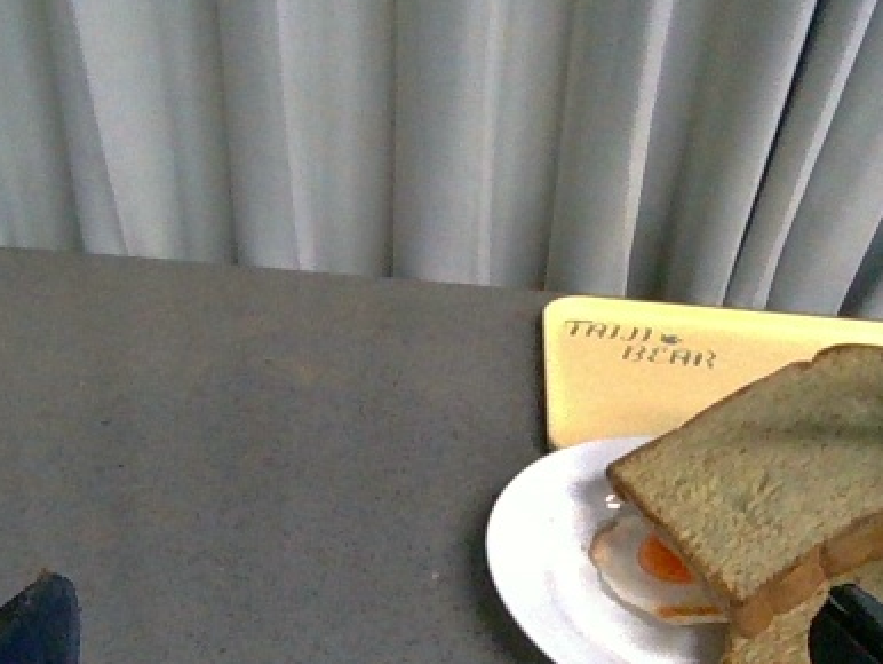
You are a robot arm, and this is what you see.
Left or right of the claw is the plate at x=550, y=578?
From what I can see, right.
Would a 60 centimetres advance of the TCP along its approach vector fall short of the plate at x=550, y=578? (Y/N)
N
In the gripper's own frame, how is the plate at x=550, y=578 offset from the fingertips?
The gripper should go 8.3 centimetres right, 21.3 centimetres down and 25.8 centimetres forward.
